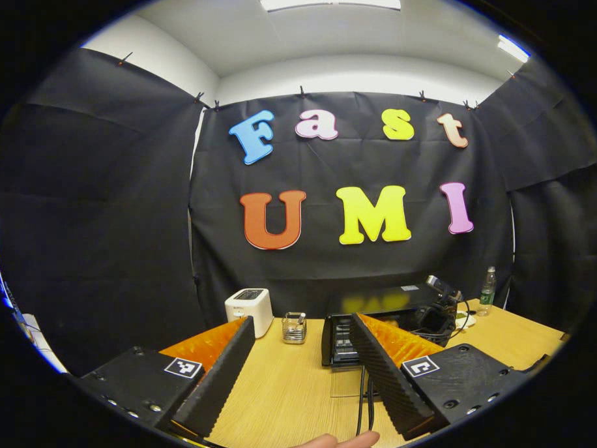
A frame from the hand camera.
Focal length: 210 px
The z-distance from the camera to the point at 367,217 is eight hundred sixty-six millimetres.
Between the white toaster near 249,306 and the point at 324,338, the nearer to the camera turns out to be the point at 324,338.
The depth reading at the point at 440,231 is seven hundred ninety millimetres.
